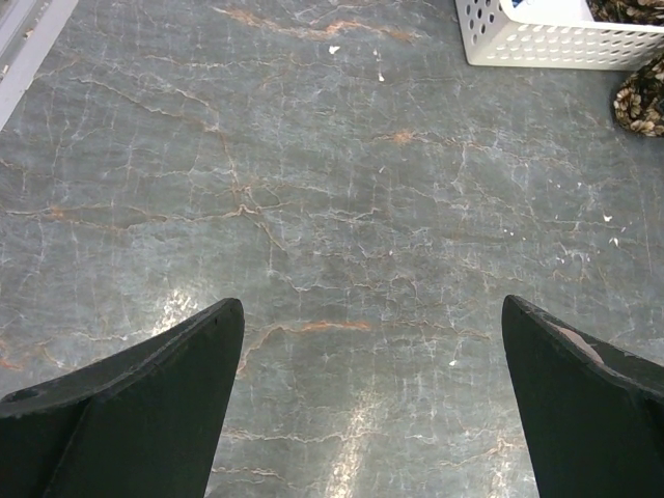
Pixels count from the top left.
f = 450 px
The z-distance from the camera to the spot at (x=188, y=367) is 10.8 centimeters.
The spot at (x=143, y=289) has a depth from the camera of 32.9 centimeters.
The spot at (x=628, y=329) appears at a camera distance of 41.4 centimeters.
